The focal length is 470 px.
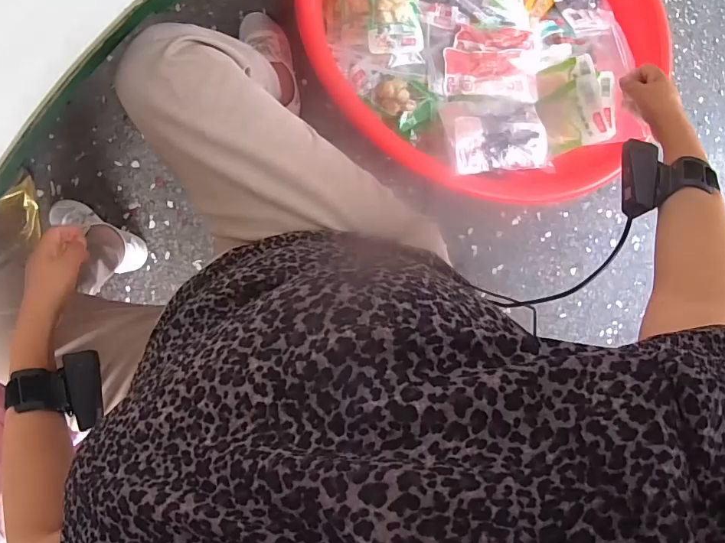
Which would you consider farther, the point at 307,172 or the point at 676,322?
the point at 307,172

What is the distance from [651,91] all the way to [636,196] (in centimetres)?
15.1

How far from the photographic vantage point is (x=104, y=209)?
769mm

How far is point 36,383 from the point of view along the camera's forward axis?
0.321m

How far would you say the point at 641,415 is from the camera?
125 mm

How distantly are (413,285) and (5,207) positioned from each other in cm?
85.4

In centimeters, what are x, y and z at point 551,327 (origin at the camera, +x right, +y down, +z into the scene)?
(38.9, 10.9, 90.5)

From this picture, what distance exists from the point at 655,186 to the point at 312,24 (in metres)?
0.481

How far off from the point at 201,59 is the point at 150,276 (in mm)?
550

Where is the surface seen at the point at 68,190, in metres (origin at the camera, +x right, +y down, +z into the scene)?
(-0.555, -0.168, 0.755)

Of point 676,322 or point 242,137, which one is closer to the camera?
point 676,322

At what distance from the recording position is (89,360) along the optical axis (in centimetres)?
35.7

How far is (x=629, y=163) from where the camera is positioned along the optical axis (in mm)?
369

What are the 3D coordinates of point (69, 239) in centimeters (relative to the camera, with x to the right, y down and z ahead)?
(-29.6, -4.0, 40.8)

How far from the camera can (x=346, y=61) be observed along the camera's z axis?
629mm

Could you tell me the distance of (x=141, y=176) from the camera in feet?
2.506

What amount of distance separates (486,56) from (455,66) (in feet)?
0.165

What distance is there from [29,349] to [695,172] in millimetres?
597

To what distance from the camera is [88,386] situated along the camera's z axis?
35.2 cm

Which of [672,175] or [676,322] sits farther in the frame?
[672,175]

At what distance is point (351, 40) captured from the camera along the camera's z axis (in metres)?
0.639
